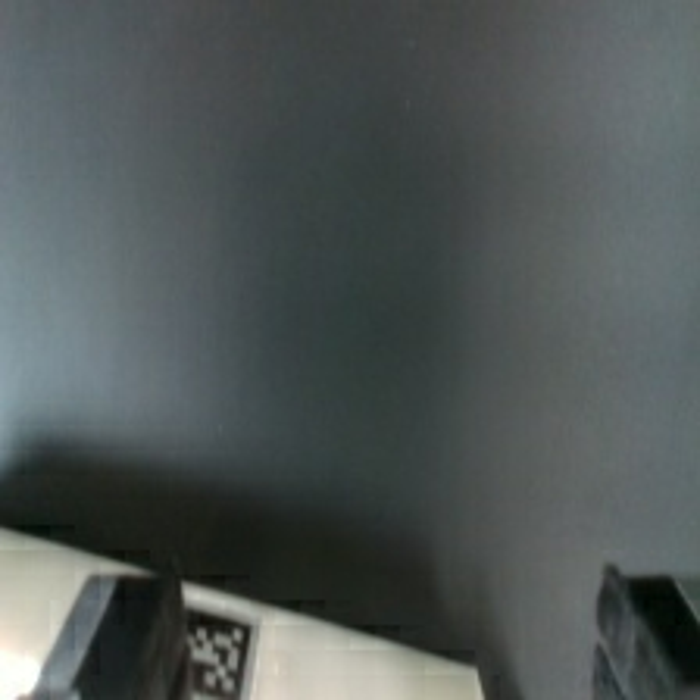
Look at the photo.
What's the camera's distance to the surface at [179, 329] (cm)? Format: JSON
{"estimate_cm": 14.3}

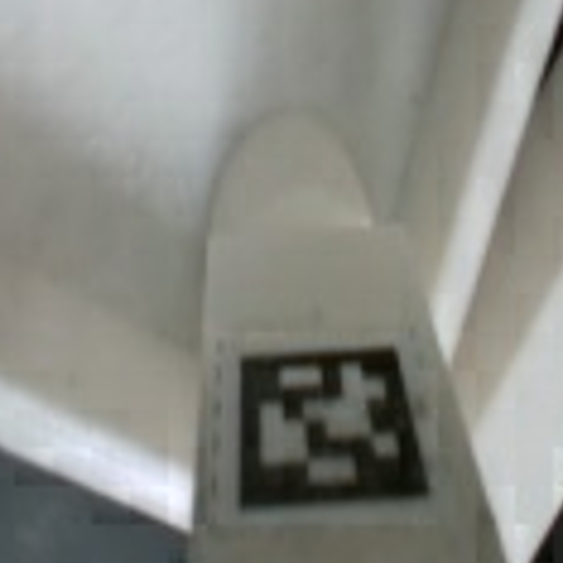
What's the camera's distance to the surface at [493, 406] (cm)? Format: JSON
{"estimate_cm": 13.9}

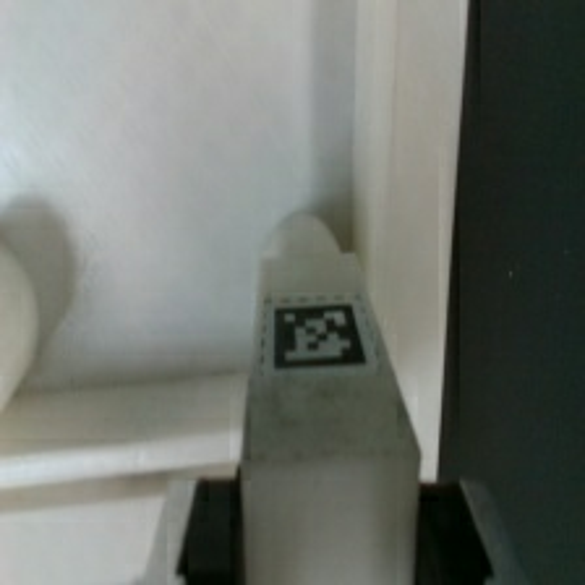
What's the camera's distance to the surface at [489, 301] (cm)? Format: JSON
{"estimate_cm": 17.0}

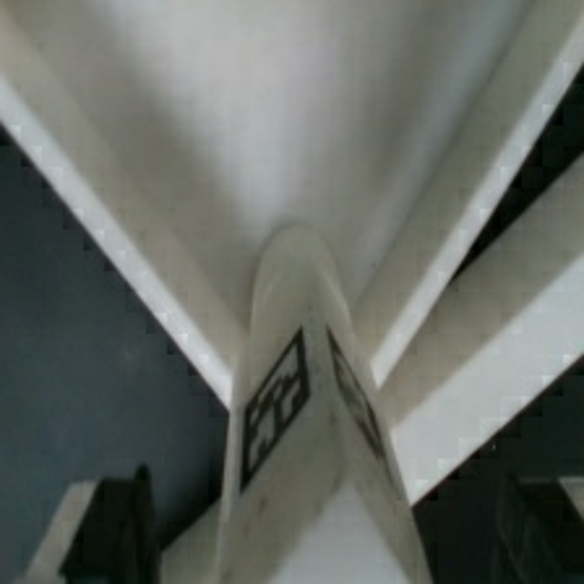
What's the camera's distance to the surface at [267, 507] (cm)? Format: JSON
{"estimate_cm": 7.4}

